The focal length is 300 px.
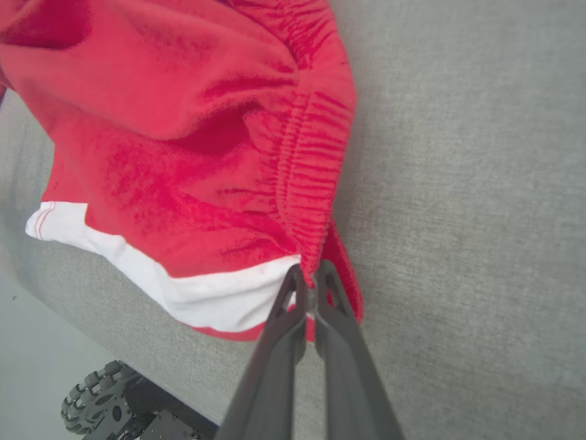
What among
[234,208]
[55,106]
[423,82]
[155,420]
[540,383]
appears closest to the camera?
[540,383]

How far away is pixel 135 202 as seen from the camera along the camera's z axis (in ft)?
0.538

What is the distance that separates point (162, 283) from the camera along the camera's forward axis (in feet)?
0.473

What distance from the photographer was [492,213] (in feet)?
0.314

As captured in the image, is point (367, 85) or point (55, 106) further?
point (55, 106)

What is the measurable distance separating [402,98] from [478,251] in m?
0.064

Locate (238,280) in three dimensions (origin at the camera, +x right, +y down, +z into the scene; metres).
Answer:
(-0.022, 0.024, 0.121)

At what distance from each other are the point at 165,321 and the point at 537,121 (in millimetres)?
192

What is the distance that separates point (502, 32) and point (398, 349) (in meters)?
0.118

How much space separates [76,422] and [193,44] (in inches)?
23.66

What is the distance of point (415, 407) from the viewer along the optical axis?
96 millimetres

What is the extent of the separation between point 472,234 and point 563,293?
0.030 m

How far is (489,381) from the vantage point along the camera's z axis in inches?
3.41

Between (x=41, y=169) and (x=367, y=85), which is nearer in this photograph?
(x=367, y=85)

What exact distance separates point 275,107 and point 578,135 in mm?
106

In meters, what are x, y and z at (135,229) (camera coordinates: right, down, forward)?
(-0.082, 0.005, 0.159)

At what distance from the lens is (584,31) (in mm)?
93

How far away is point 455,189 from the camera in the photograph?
10.3 cm

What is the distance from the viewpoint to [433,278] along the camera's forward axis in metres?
0.101

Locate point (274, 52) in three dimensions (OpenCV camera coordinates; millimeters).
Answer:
(-8, -75, 140)

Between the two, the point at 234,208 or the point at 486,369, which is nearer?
the point at 486,369

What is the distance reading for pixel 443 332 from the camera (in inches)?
3.78

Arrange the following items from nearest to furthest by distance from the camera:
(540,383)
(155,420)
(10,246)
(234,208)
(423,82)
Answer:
1. (540,383)
2. (423,82)
3. (234,208)
4. (10,246)
5. (155,420)
